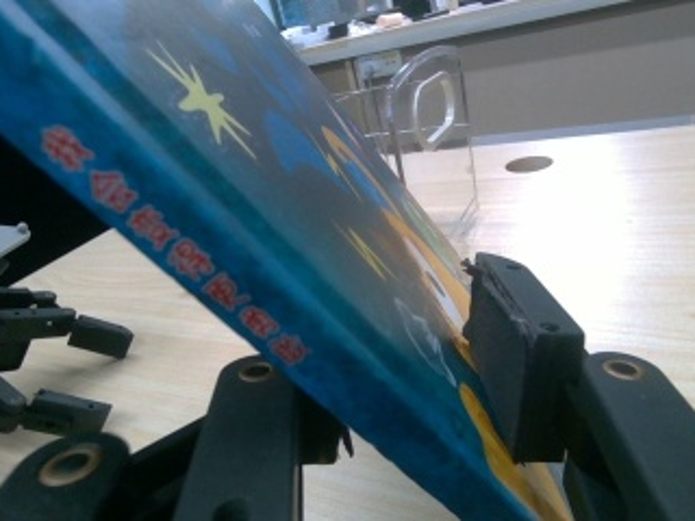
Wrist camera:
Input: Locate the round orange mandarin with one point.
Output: Round orange mandarin not visible.
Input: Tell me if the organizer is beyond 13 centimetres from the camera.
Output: Yep.
